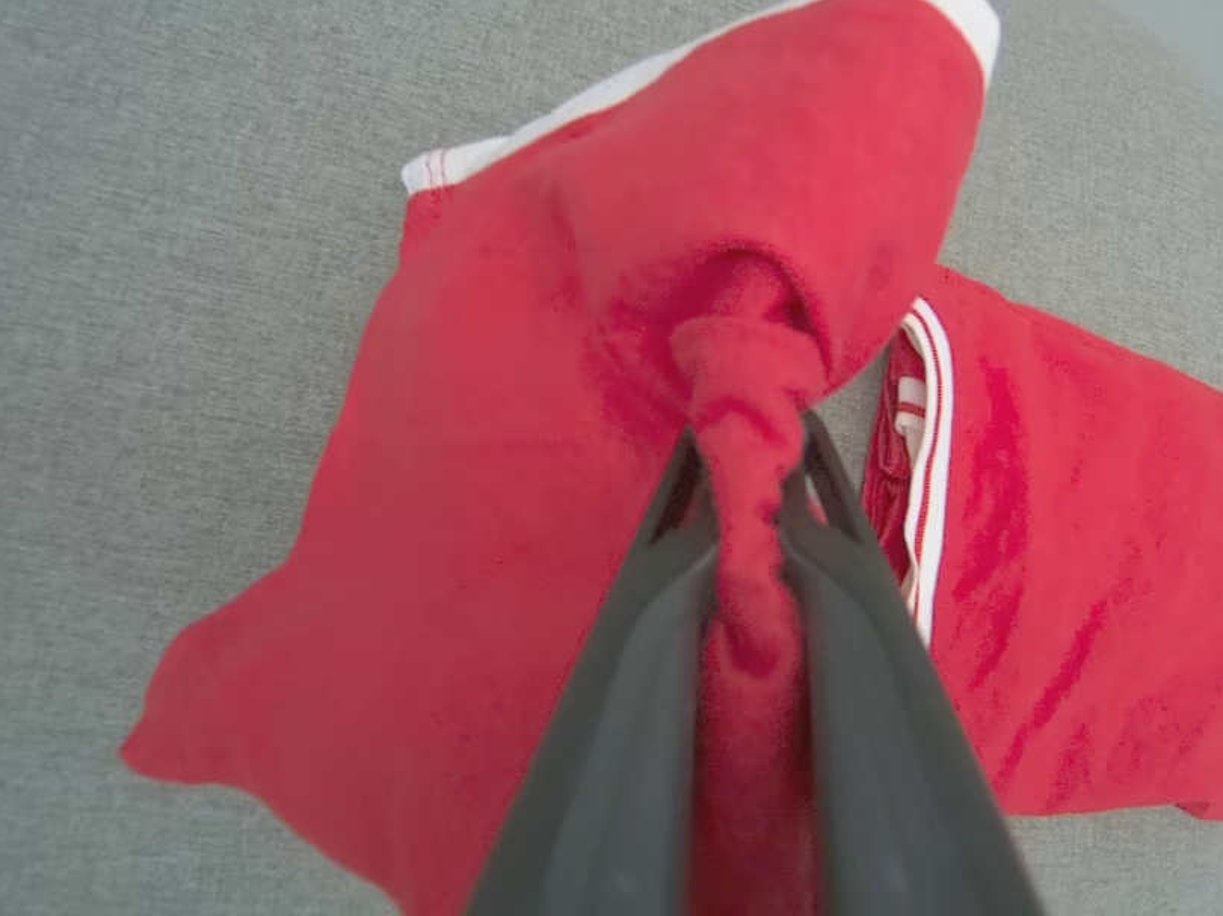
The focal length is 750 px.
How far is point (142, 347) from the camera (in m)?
0.191
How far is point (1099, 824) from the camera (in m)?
0.273
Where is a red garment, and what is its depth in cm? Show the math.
Pixel: (1078, 491)
Edges: (1075, 810), (1088, 332)
Size in pixels = √((1088 − 1075)² + (810 − 332)²) = 478 px
Actual size ≈ 16.8 cm
Distance = focal length × actual size / size in pixels = 750 × 16.8 / 478 = 26.4 cm
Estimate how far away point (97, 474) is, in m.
0.184
